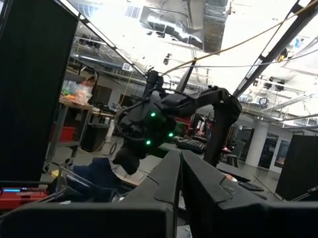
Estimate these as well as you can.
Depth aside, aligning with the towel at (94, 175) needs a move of 16.7 centimeters left and 23.5 centimeters down.
